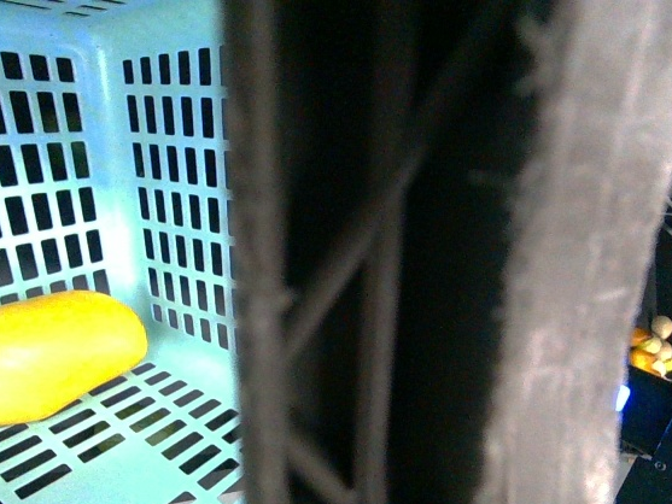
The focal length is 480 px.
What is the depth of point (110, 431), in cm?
27.2
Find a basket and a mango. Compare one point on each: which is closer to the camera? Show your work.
Basket: pixel (173, 181), depth ≈ 28.8 cm
Mango: pixel (42, 355), depth ≈ 25.1 cm
Depths: 25.1 < 28.8
Closer: mango
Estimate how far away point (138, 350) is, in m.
0.297
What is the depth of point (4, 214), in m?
0.264
